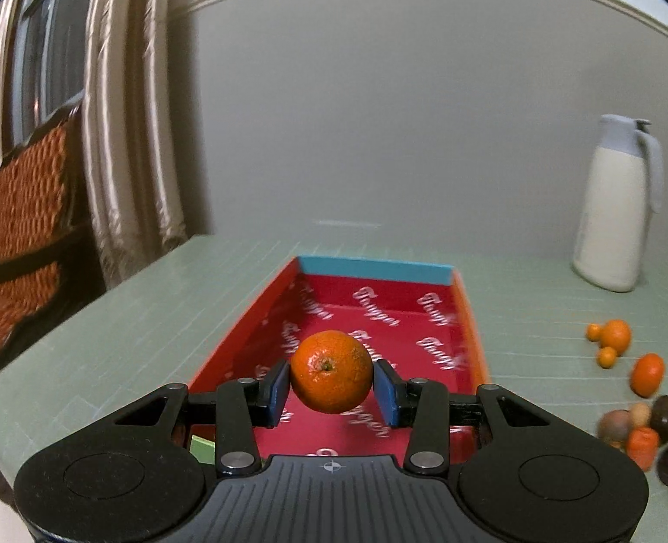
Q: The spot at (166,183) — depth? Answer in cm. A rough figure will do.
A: ~59 cm
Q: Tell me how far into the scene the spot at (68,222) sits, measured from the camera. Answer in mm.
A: ~579 mm
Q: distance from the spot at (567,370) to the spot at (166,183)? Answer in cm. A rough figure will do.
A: ~72 cm
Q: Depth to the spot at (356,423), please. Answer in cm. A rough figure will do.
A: ~21 cm
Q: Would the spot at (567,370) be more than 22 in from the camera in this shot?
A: no
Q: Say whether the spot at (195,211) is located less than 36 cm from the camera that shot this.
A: no
